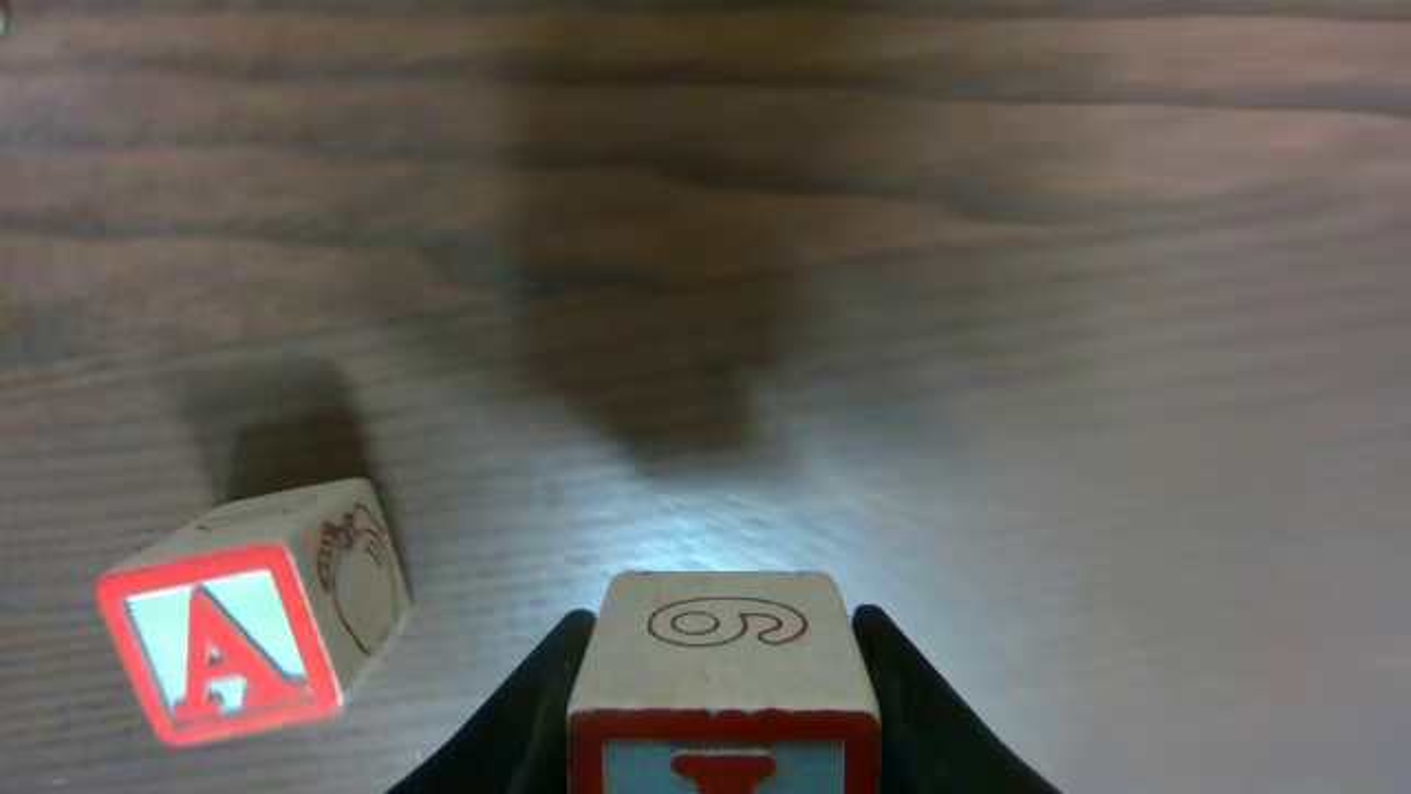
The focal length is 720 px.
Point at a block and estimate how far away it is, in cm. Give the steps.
Location: (722, 704)
Edges: (576, 683), (869, 683)
Size in pixels = 869 - 576 = 293 px
Real size ≈ 3.0 cm
Depth = focal length × real size / size in pixels = 720 × 3.0 / 293 = 7.4 cm
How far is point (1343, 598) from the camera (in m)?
0.15
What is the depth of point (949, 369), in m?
0.13
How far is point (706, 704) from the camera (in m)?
0.07
